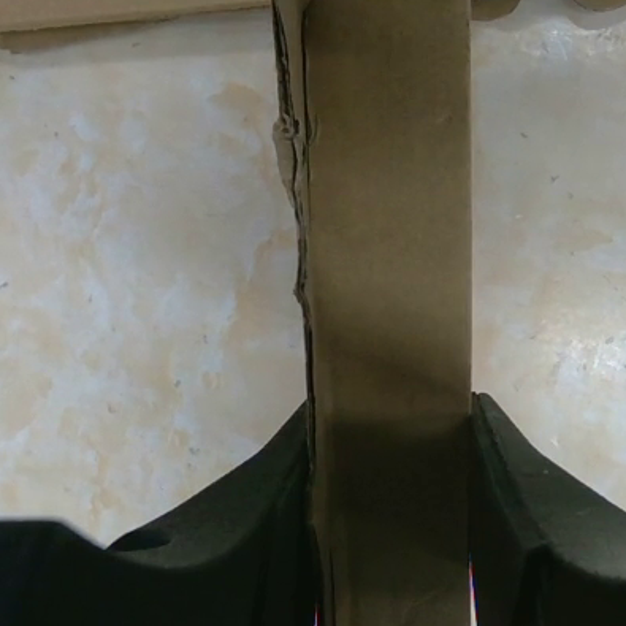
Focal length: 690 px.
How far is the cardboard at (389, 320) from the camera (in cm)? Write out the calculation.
True size ≈ 2.9 cm
Edges: (307, 323), (470, 319)
Apparent size = sqrt((470 - 307)^2 + (323 - 319)^2) = 163 px
Distance from the camera = focal length * true size / apparent size = 690 * 2.9 / 163 = 12.3 cm
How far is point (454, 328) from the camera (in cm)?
12.5
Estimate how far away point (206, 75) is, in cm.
25.9
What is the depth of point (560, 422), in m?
0.257
